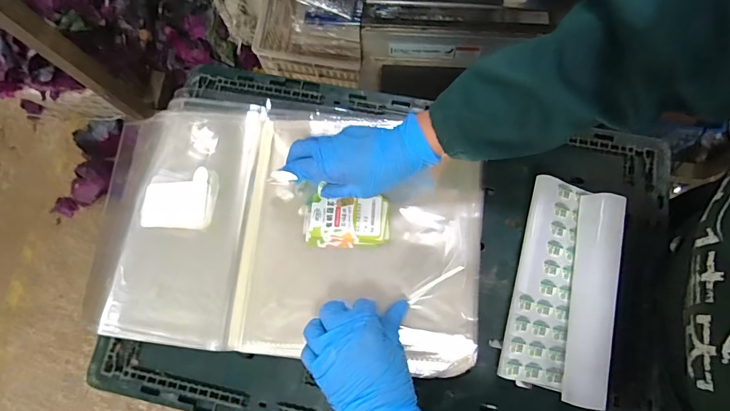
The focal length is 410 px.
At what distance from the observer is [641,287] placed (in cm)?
44.3

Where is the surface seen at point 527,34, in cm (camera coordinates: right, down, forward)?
(36.3, -38.0, 88.5)

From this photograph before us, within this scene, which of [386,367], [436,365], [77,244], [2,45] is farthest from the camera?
[77,244]

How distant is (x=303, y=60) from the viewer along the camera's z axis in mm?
1000

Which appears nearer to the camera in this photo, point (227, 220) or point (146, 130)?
point (227, 220)

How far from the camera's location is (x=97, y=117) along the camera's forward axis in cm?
133.2

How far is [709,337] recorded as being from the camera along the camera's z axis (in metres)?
0.271

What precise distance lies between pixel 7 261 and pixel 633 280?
1736 mm

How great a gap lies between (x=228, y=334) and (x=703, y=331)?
0.414m

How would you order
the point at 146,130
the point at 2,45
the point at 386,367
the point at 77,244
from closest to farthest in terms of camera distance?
the point at 386,367 < the point at 146,130 < the point at 2,45 < the point at 77,244

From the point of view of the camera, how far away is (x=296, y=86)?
508 millimetres

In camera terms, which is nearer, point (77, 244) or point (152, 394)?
point (152, 394)

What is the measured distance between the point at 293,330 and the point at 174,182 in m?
0.215

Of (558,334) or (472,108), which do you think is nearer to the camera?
(472,108)

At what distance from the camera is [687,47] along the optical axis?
0.853ft

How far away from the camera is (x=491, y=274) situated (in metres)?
0.437

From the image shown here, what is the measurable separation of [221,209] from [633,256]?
1.547 ft

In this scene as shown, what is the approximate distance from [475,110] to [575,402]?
29.4 centimetres

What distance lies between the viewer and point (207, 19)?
4.485 ft

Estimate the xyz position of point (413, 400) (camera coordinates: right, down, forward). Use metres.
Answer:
(0.042, 0.165, 0.346)

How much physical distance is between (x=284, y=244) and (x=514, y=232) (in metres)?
0.258

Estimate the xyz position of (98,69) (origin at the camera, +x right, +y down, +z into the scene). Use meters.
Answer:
(-0.689, -0.353, 1.064)

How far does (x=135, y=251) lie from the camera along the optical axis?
1.530 ft
